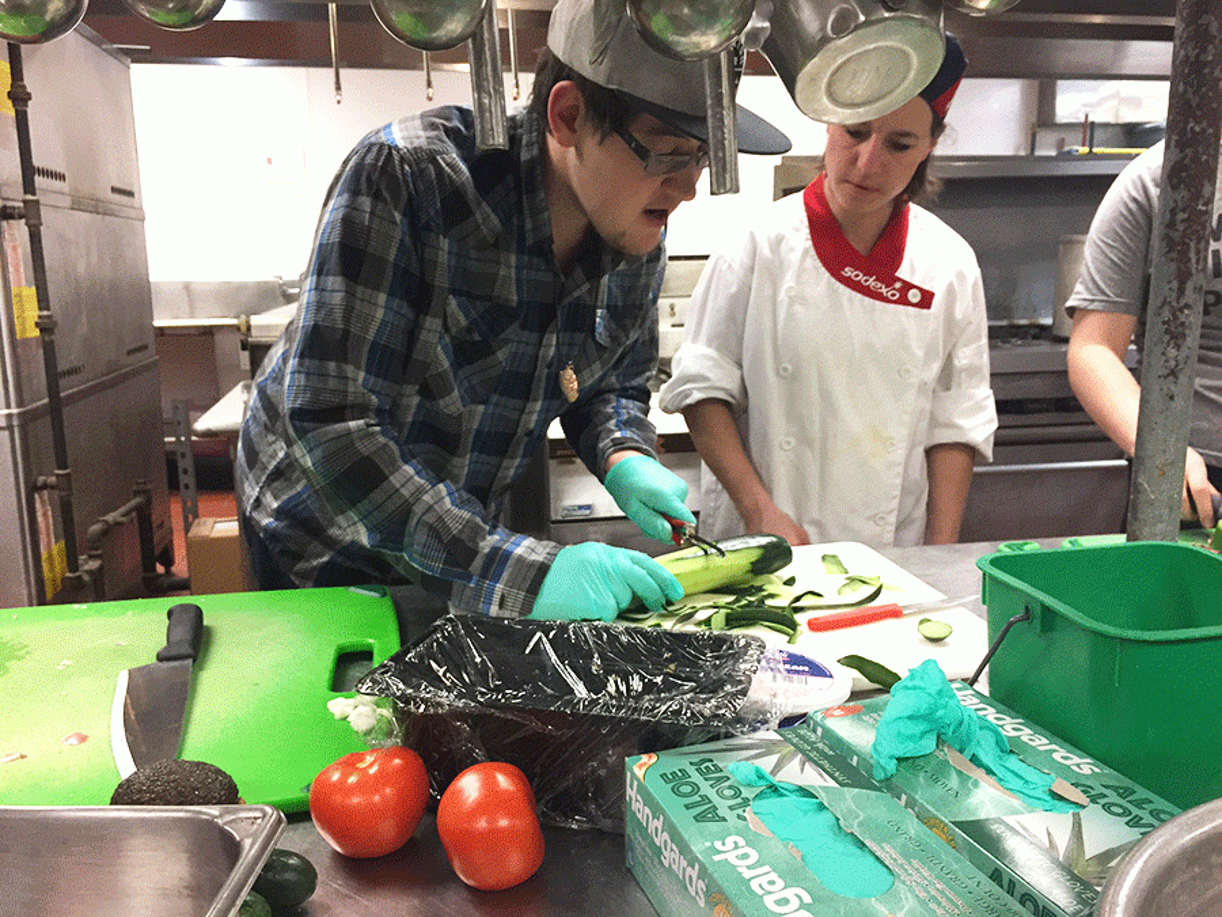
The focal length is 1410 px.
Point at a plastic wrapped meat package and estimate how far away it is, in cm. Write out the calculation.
Position in the image: (568, 704)
Edge pixels: (360, 692), (767, 700)
Apparent size = sqrt((767 - 360)^2 + (700 - 692)^2) = 407 px
Actual size ≈ 29.9 cm
Distance from the camera = focal length * actual size / apparent size = 1410 * 29.9 / 407 = 103.6 cm
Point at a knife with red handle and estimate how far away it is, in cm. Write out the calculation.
Position in the image: (879, 613)
Edge pixels: (807, 624), (974, 597)
Apparent size = sqrt((974 - 807)^2 + (624 - 597)^2) = 169 px
Actual size ≈ 16.2 cm
Distance from the camera = focal length * actual size / apparent size = 1410 * 16.2 / 169 = 135.2 cm
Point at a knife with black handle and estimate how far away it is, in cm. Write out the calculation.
Position in the image: (156, 696)
Edge pixels: (122, 776), (194, 605)
Apparent size = sqrt((194 - 122)^2 + (776 - 605)^2) = 186 px
Actual size ≈ 16.0 cm
Distance from the camera = focal length * actual size / apparent size = 1410 * 16.0 / 186 = 121.3 cm
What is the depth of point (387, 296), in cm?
137.6
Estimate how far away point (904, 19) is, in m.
0.86
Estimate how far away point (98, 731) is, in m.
1.19
